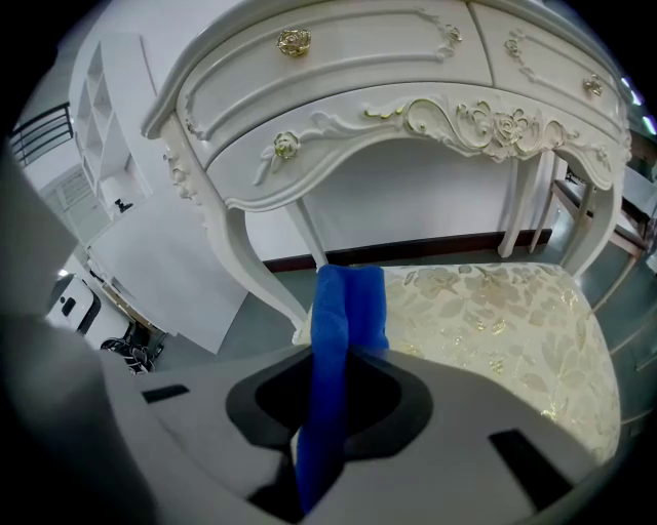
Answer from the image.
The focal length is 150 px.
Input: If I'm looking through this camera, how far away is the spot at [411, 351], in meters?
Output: About 0.096 m
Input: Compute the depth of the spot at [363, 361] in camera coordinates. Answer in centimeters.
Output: About 7.7 cm
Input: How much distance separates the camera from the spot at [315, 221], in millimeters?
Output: About 701 mm
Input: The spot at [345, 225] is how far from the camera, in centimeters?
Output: About 68.9 cm
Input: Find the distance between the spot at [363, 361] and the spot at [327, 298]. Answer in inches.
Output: About 1.9 in
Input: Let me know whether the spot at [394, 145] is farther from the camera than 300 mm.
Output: Yes
